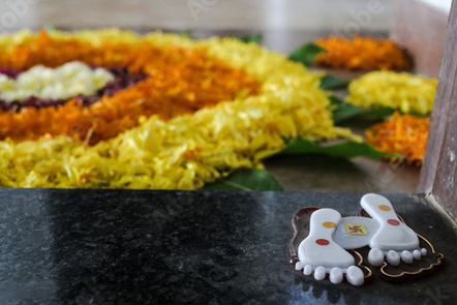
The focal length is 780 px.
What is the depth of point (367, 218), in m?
0.504
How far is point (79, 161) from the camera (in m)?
0.587
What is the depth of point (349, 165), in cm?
65.3
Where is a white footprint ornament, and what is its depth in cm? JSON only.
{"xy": [361, 237], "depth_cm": 48.9}
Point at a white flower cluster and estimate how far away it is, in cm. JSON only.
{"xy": [51, 82], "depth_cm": 78.0}
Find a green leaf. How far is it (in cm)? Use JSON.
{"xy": [335, 149], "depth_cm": 64.2}
